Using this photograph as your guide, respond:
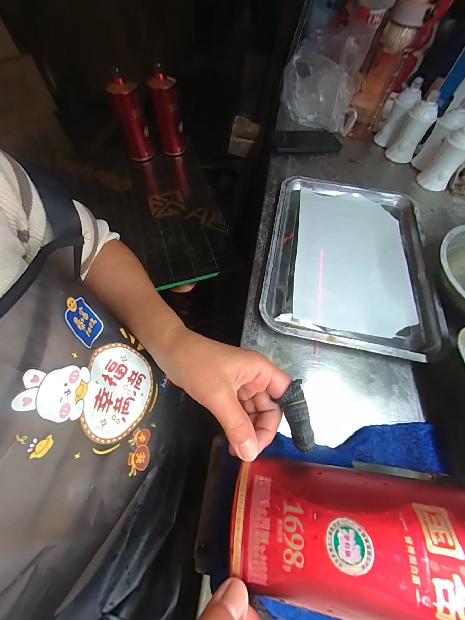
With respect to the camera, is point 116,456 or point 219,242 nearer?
point 116,456

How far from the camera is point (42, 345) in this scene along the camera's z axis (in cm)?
17.2

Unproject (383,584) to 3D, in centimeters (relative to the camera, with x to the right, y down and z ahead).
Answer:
(8.6, 15.7, 14.1)

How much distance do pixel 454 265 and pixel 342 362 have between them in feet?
0.868

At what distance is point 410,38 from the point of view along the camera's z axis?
48.2 centimetres

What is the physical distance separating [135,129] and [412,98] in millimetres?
717

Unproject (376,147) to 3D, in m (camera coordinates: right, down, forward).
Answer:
(0.353, -0.396, 0.601)

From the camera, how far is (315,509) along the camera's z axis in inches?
6.45

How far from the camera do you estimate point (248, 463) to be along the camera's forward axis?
191mm

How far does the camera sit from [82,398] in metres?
0.193

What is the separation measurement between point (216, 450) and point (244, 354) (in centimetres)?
11.9

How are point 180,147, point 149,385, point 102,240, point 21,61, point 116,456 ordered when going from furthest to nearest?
point 21,61 > point 180,147 > point 102,240 > point 149,385 > point 116,456

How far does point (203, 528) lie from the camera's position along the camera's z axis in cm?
23.1

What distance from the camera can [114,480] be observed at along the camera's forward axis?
212 mm

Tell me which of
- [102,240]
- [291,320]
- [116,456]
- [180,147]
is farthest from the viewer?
[180,147]

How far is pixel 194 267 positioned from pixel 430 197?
521 mm

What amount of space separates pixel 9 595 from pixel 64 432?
82 millimetres

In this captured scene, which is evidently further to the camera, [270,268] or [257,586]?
[270,268]

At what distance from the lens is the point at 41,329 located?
6.82 inches

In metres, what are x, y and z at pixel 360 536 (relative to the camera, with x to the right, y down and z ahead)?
(0.079, 0.139, 0.151)

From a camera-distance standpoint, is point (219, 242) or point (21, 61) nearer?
point (219, 242)

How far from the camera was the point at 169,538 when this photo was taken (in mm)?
286

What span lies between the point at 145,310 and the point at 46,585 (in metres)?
0.205
